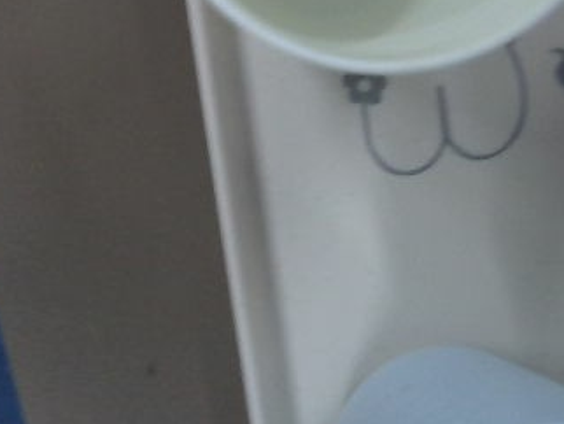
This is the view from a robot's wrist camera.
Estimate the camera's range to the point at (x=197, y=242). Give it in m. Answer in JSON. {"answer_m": 0.223}
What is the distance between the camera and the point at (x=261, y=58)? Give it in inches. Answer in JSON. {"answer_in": 8.5}
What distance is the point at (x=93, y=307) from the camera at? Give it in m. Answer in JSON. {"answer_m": 0.222}
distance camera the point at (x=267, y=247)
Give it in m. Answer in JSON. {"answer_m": 0.220}
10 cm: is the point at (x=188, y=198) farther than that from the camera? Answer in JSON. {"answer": true}
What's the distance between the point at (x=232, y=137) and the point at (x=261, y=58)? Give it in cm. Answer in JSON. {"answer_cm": 2.3}
